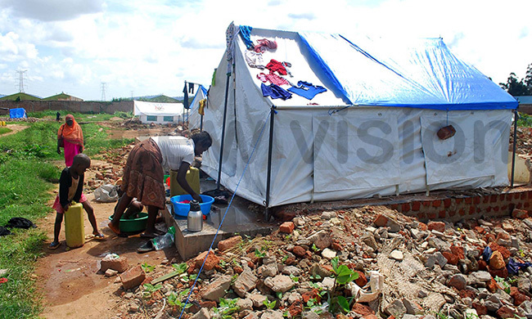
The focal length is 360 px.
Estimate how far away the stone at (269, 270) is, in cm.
339.8
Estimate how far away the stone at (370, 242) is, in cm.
397.9
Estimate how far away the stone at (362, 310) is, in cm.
294.9
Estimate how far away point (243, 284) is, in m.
3.318
